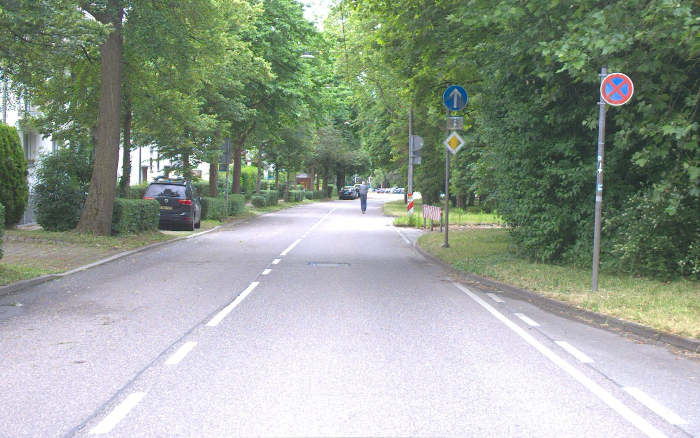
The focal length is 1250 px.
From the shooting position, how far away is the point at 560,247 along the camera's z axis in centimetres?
2102

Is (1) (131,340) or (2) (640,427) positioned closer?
(2) (640,427)

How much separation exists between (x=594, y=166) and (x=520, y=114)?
3.23m

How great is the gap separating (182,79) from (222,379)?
24997 millimetres

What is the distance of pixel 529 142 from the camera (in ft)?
72.0

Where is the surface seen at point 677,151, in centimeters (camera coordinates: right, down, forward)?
(444, -84, 1682)

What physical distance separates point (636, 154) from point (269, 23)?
32.4m

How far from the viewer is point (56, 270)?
2227 centimetres

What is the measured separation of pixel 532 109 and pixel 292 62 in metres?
33.0

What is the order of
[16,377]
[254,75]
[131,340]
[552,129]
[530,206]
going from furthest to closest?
[254,75]
[530,206]
[552,129]
[131,340]
[16,377]

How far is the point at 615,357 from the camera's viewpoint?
11.8 meters

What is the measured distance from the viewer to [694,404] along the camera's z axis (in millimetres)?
9189

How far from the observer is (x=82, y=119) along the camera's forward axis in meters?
35.1

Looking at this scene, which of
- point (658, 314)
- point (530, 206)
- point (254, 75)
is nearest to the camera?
point (658, 314)

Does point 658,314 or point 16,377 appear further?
point 658,314

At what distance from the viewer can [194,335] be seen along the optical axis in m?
13.2

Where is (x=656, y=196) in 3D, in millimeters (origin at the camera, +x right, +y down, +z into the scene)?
(4542, -270, 18354)

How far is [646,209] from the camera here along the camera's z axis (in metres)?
19.2

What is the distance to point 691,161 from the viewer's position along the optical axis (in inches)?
736

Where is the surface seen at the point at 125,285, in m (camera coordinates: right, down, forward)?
(-3.53, 1.12, 19.86)

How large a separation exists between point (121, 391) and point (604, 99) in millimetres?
12231

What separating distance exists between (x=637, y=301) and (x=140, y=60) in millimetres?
16941
